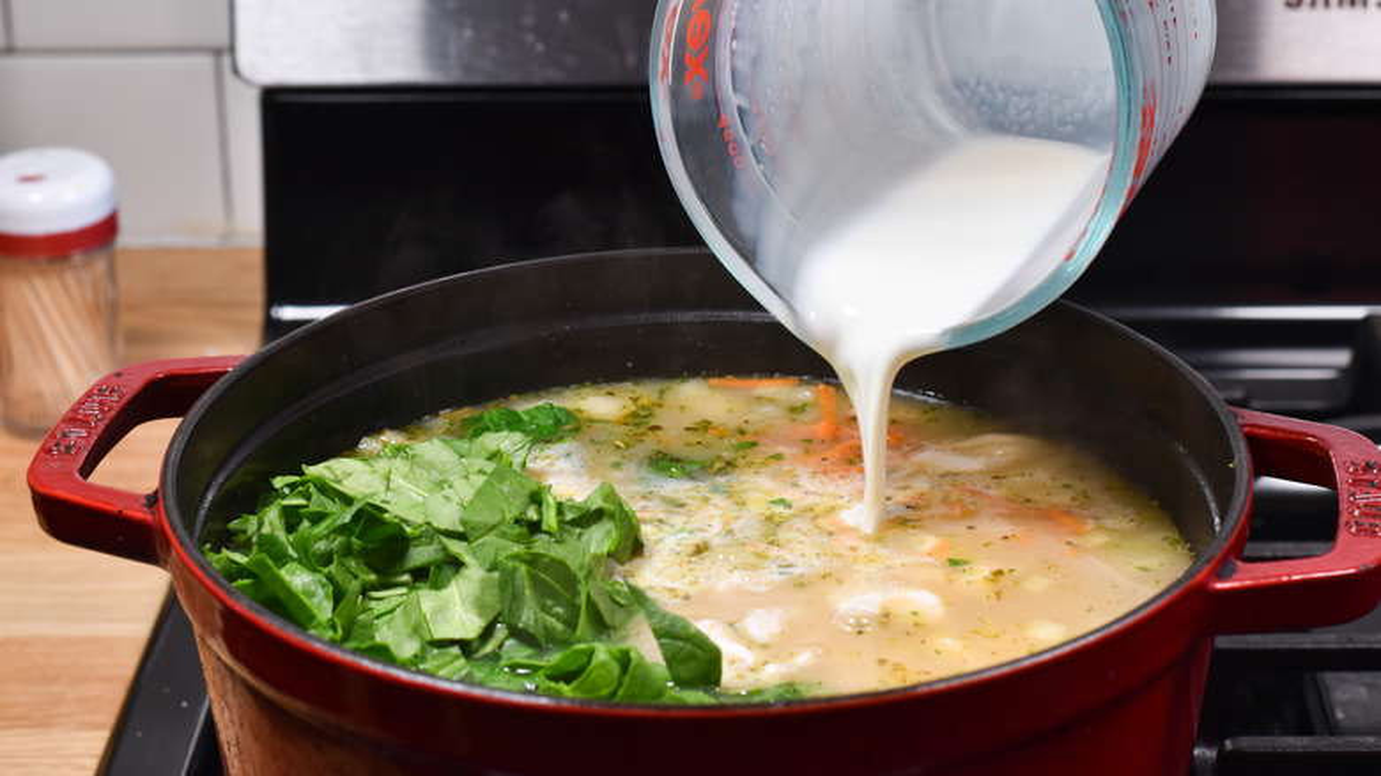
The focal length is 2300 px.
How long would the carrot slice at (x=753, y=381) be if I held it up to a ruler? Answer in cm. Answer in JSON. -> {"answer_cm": 2.8}
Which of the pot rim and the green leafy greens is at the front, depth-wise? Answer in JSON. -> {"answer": "pot rim"}
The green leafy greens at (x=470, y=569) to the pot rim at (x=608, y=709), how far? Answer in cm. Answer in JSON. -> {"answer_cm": 11.5}
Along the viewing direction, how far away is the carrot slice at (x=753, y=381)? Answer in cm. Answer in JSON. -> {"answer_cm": 71.5}
